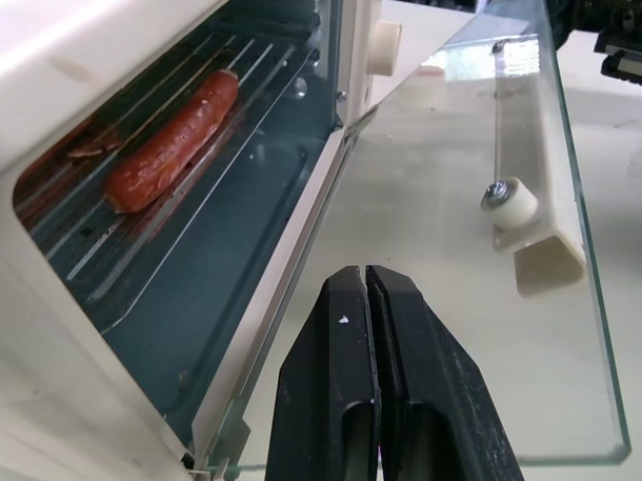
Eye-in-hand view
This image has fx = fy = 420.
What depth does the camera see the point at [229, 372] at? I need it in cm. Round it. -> approx. 17 centimeters
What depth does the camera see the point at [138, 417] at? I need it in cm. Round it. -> approx. 11 centimeters
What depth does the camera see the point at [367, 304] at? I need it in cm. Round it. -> approx. 8 centimeters
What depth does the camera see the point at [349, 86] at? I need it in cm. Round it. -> approx. 28 centimeters
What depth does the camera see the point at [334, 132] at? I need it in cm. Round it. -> approx. 30 centimeters
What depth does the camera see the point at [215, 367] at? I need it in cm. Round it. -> approx. 18 centimeters
